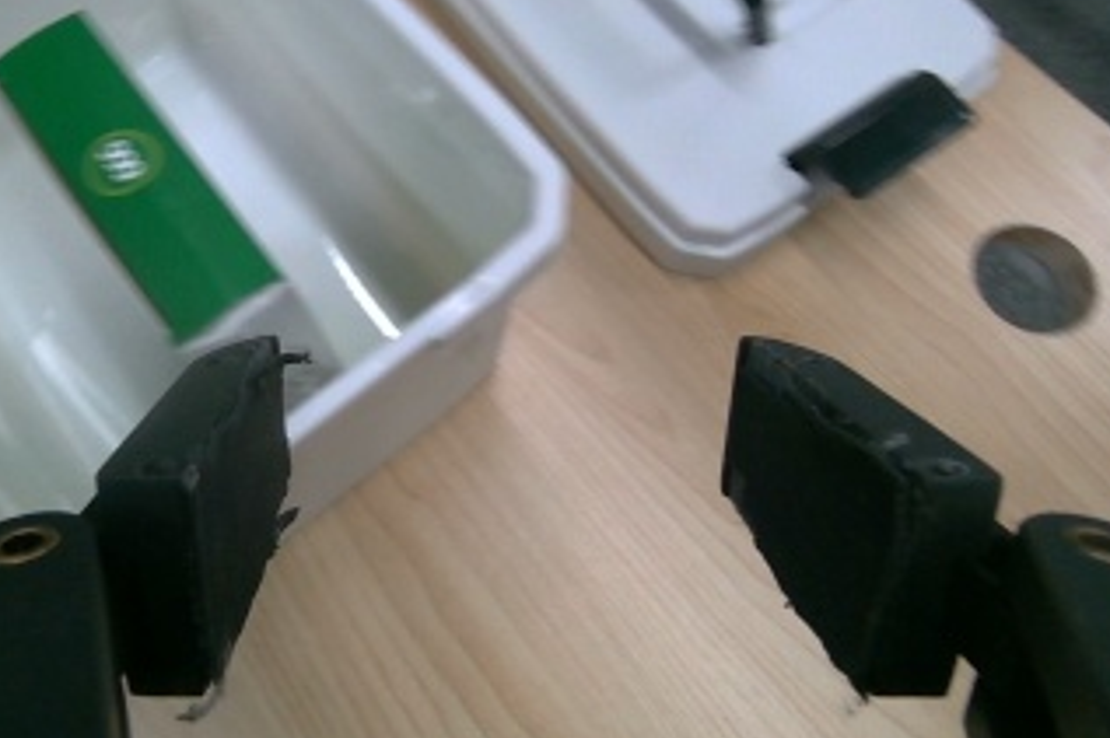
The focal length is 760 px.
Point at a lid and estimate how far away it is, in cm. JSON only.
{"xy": [758, 89], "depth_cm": 30.8}
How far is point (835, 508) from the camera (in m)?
0.08
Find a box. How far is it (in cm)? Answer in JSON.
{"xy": [477, 306], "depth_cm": 17.5}
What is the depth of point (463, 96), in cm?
19.5
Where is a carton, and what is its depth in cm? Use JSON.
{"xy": [131, 194], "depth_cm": 16.7}
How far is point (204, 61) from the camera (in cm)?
34.3
